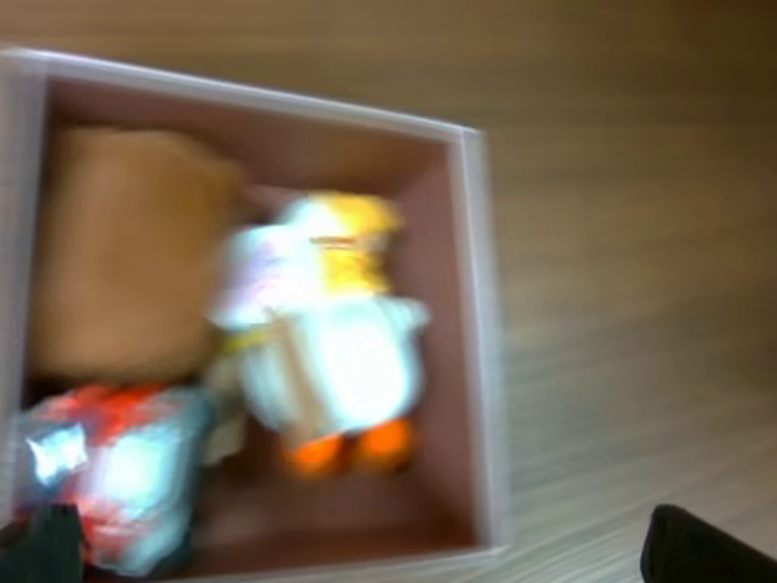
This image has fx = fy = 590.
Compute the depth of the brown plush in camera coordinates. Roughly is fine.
approximately 21 cm
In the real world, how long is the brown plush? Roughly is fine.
approximately 10 cm
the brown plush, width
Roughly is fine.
approximately 7 cm
